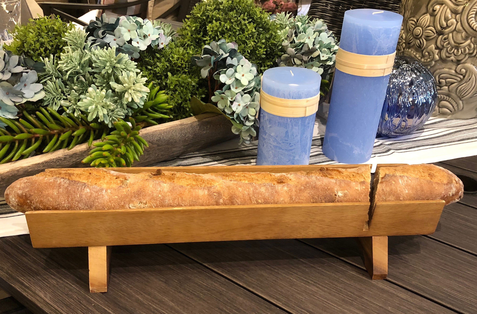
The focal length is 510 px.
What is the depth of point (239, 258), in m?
0.62
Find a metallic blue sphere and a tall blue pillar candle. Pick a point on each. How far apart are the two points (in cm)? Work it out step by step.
Metallic blue sphere: pixel (407, 98), depth ≈ 83.1 cm
Tall blue pillar candle: pixel (360, 88), depth ≈ 75.3 cm
Offset across the image ≈ 9.6 cm
Depth offset = 83.1 − 75.3 = 7.8 cm
Distance = √(offset across the image² + depth offset²) = √(9.6² + 7.8²) = 12.4 cm
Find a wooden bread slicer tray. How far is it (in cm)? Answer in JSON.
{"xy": [234, 224], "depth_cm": 57.6}
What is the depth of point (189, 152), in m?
0.82
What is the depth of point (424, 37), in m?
0.88
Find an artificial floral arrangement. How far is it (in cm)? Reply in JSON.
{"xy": [232, 86], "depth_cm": 72.0}
